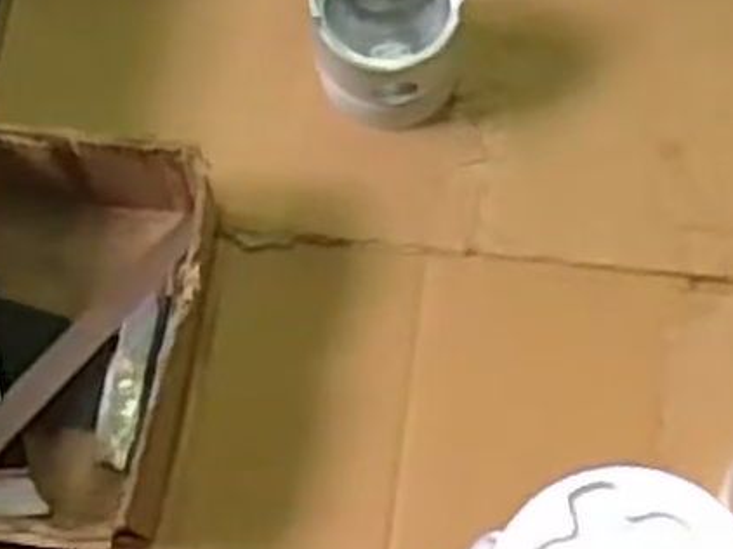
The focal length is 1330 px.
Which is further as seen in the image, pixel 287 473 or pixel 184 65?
pixel 184 65

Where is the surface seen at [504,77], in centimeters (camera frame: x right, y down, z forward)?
(8.4, -12.0, 80.7)

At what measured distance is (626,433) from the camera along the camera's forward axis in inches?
29.24

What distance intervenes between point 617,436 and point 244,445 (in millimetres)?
207

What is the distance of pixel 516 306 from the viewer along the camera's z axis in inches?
30.01

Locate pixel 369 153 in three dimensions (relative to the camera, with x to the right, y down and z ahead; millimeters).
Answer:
(2, -72, 795)

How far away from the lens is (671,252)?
76.0 cm

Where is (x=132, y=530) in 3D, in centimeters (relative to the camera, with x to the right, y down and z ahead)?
(-12.5, 13.7, 72.7)

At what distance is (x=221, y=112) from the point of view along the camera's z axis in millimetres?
808

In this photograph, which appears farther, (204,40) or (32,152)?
(204,40)

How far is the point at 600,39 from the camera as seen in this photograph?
0.82 metres

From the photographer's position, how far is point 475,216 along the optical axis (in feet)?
2.56

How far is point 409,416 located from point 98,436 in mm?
171

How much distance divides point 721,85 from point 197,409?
1.203ft

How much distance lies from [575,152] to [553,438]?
171 millimetres

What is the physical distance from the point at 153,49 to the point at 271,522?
29.8cm

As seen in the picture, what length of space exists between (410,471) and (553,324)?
116 millimetres

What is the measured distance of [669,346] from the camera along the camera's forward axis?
75.0cm

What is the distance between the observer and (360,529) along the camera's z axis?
2.398 ft

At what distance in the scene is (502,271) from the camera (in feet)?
2.52
